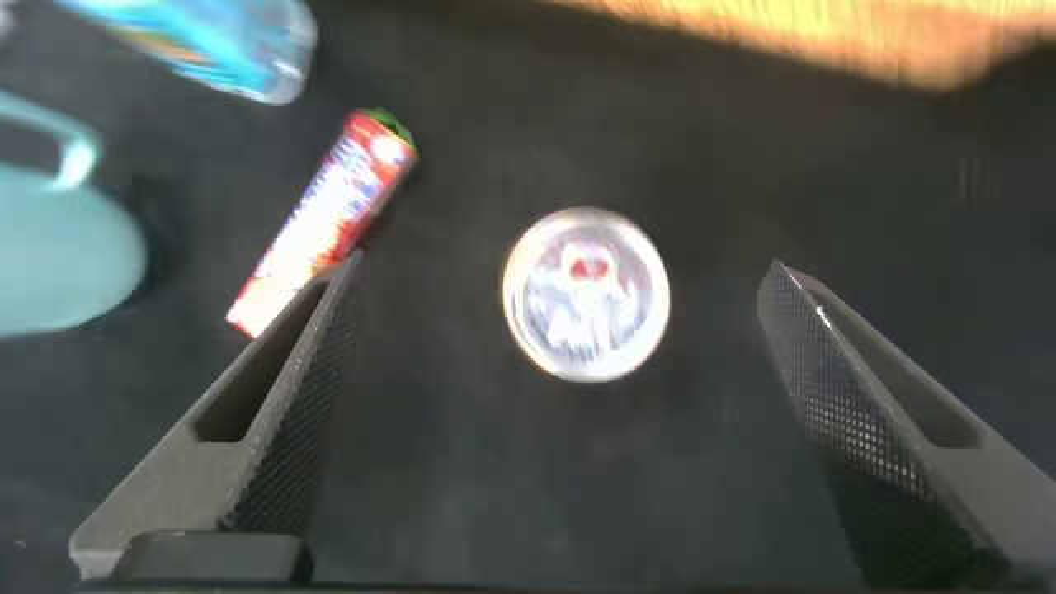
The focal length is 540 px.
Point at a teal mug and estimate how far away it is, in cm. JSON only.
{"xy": [71, 238], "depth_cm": 23.6}
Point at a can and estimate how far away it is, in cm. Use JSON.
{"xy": [584, 278], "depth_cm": 19.7}
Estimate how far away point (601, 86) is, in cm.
27.4
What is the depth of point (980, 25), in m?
0.27
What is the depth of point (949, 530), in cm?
6.8
